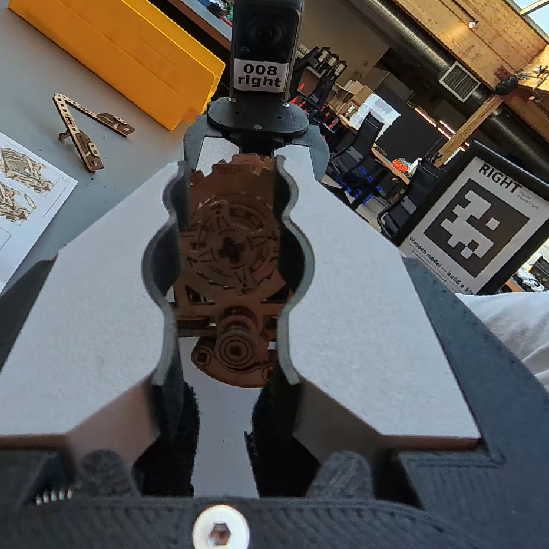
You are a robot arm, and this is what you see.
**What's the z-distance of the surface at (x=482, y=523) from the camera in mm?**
The distance between the lens and the surface at (x=482, y=523) is 61 millimeters.

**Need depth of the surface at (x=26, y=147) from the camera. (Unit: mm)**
The distance between the lens and the surface at (x=26, y=147) is 351 millimeters.

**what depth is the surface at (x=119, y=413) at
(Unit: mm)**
Relative to the camera, the surface at (x=119, y=413) sits at a depth of 69 millimeters.

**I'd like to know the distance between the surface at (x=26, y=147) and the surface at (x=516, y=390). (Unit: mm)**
The distance separating the surface at (x=26, y=147) and the surface at (x=516, y=390) is roughly 380 millimeters.

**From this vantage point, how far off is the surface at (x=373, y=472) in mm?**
The distance from the camera to the surface at (x=373, y=472) is 70 millimeters.

